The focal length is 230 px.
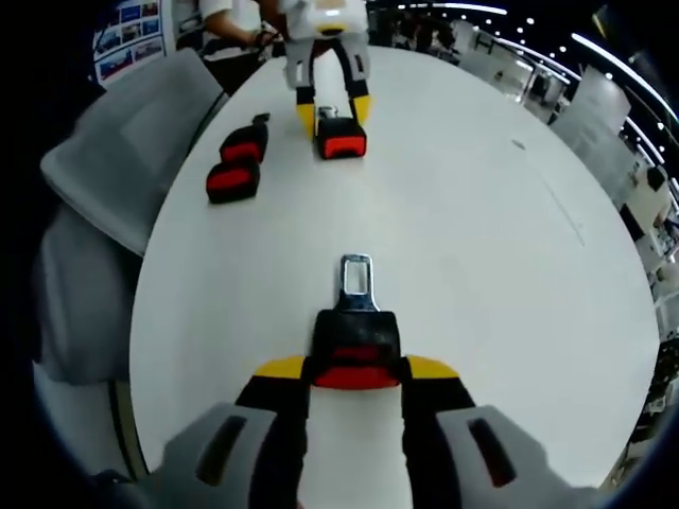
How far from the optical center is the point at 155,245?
0.169 meters

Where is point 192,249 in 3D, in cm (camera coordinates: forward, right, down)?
(16.8, -13.8, -0.8)

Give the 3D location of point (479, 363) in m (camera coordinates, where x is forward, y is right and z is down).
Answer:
(0.131, 0.098, 0.077)

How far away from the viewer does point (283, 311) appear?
14.8 cm

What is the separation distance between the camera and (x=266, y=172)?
21.9 centimetres

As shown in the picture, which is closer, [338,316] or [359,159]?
[338,316]

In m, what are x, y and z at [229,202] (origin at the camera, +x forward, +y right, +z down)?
(0.196, -0.116, -0.057)

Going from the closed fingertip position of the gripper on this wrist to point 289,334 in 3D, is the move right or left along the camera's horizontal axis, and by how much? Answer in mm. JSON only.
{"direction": "left", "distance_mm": 42}

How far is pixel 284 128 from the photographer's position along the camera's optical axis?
27.0 centimetres

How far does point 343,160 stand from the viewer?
0.760ft

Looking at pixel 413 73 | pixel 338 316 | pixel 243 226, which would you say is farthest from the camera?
pixel 413 73

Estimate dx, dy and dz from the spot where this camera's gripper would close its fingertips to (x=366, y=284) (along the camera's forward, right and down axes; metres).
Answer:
(0.031, 0.010, -0.044)

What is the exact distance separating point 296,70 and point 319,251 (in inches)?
8.09

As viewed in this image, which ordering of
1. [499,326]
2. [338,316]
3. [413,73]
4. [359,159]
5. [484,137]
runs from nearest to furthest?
[338,316], [499,326], [359,159], [484,137], [413,73]

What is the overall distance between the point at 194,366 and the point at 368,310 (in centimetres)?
13.3

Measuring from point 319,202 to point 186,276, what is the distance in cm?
13.7

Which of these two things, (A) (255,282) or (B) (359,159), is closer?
(A) (255,282)

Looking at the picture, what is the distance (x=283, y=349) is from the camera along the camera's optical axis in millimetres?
135

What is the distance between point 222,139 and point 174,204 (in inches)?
5.27

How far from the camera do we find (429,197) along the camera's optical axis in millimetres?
210

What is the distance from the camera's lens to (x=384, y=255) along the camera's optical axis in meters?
0.173

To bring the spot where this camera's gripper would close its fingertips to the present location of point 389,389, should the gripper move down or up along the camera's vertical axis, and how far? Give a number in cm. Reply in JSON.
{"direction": "down", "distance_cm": 2.2}

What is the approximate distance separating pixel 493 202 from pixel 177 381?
355 mm

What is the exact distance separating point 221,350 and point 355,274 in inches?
4.42

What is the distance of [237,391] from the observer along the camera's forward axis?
0.383 ft

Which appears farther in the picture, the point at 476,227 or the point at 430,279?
the point at 476,227

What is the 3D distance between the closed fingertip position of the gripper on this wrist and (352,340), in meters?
0.023
